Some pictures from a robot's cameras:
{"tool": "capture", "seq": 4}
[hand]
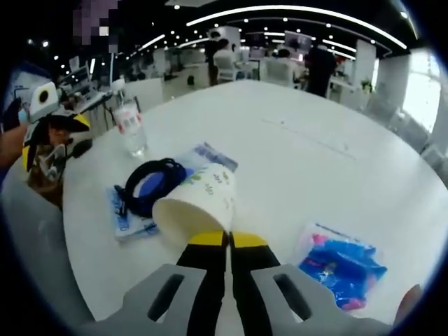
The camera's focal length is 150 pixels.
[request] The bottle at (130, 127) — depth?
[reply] ~26 cm
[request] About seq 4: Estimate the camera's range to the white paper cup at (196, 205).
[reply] ~10 cm
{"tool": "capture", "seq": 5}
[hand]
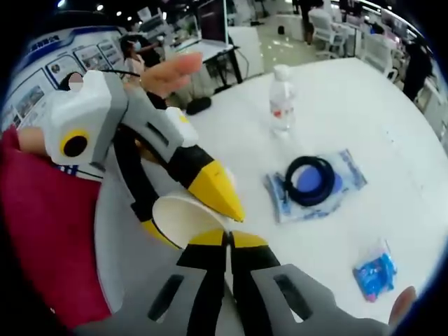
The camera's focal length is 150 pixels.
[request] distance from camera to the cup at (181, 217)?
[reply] ~11 cm
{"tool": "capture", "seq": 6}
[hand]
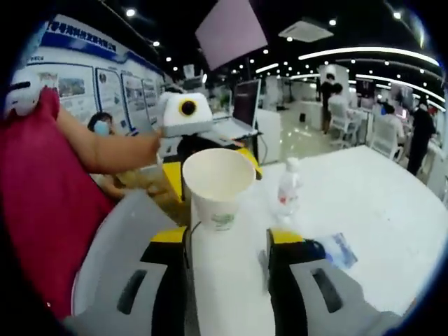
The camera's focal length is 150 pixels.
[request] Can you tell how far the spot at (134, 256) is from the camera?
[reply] ~20 cm
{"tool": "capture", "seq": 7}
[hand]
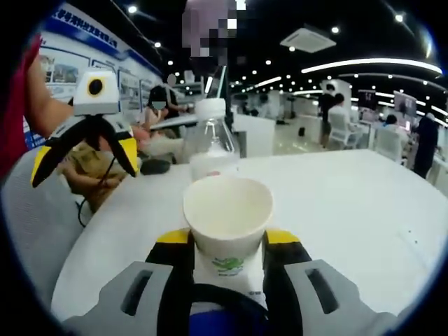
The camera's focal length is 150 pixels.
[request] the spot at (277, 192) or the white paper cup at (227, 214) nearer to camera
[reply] The white paper cup at (227, 214)
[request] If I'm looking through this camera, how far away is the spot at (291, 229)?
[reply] ~19 cm
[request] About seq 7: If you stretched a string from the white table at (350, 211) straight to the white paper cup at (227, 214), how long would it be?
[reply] ~27 cm
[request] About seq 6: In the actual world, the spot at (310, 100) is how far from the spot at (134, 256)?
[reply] ~519 cm
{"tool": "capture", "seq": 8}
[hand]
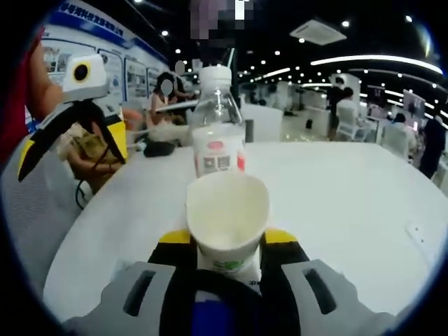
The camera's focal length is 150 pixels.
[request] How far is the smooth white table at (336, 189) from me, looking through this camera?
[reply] ~23 cm
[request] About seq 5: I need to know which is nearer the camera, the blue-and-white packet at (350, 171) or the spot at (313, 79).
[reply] The blue-and-white packet at (350, 171)
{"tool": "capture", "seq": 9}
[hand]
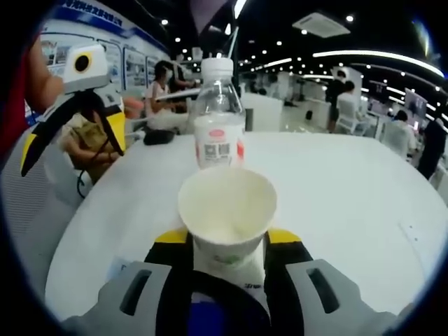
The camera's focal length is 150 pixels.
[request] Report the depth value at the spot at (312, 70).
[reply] ~350 cm
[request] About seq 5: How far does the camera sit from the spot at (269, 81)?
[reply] ~49 cm
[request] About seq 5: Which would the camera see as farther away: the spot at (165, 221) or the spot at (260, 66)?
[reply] The spot at (260, 66)
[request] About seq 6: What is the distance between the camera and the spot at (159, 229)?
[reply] ~29 cm
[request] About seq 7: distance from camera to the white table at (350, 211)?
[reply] ~20 cm
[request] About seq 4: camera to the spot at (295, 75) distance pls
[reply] ~193 cm
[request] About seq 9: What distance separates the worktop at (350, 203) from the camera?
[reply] ~18 cm
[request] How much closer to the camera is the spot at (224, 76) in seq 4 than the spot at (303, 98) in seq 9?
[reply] 130 cm
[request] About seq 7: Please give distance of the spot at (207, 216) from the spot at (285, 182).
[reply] ~29 cm
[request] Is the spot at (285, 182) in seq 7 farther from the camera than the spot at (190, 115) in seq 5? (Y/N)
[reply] N
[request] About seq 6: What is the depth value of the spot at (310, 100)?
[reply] ~391 cm
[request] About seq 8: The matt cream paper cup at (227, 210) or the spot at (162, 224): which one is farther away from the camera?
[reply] The spot at (162, 224)
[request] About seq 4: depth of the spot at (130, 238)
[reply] ~16 cm
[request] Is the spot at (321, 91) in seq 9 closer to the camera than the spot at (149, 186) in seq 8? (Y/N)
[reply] N
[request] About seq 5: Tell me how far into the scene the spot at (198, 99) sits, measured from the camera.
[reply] ~50 cm
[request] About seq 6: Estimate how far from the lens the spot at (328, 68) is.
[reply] ~314 cm
